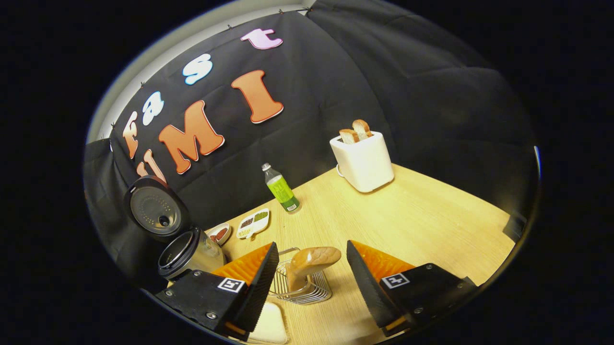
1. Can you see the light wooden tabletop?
Yes.
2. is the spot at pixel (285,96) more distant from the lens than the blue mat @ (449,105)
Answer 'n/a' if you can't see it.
n/a
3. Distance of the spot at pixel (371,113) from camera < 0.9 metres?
Yes.
